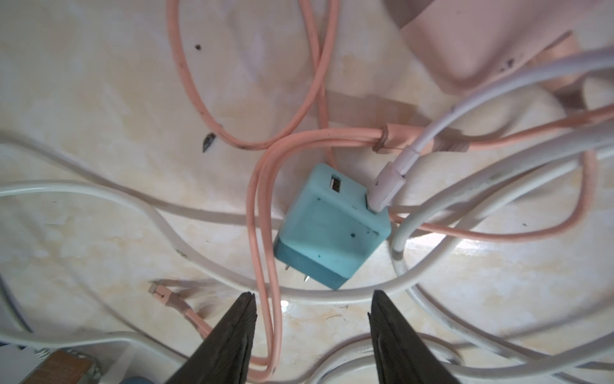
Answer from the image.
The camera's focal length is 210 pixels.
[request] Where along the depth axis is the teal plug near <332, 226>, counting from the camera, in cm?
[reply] 8.9 cm
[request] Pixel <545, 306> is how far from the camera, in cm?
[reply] 12.6 cm
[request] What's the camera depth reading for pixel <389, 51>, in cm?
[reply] 8.8 cm
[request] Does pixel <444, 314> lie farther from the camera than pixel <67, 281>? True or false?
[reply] false
